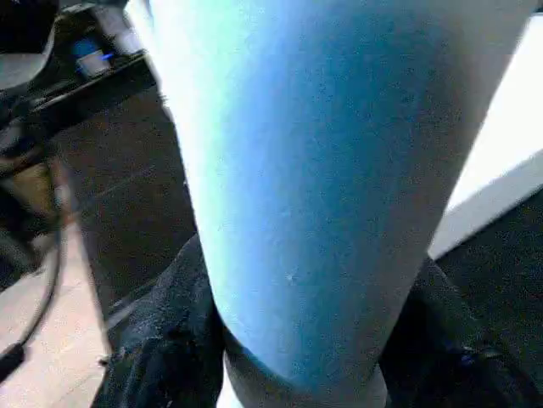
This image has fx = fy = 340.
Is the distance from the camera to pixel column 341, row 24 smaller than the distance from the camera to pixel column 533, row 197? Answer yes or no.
yes

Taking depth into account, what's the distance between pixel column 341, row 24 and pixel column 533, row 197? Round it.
The direct distance between pixel column 341, row 24 and pixel column 533, row 197 works out to 0.32 metres.

